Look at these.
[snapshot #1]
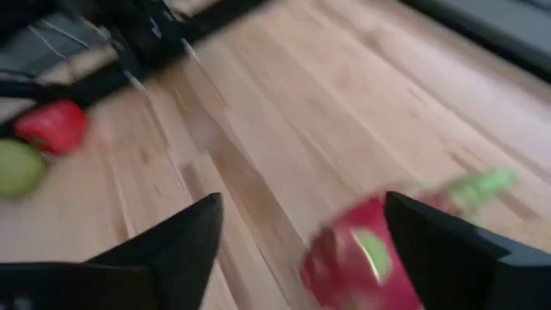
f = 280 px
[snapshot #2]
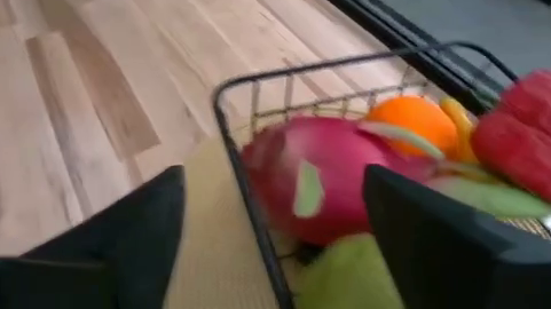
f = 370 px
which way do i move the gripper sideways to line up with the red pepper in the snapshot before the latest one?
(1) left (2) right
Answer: (1)
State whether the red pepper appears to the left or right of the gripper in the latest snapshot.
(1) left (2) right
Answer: (2)
